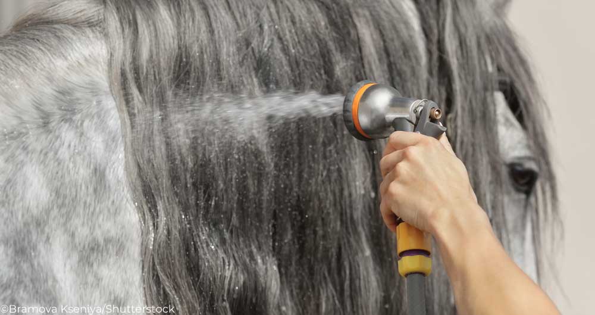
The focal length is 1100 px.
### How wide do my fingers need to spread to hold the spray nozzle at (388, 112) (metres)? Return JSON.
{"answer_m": 0.051}

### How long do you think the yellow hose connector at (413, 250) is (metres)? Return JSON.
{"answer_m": 0.048}

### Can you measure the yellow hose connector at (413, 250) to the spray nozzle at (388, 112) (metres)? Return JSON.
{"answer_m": 0.151}

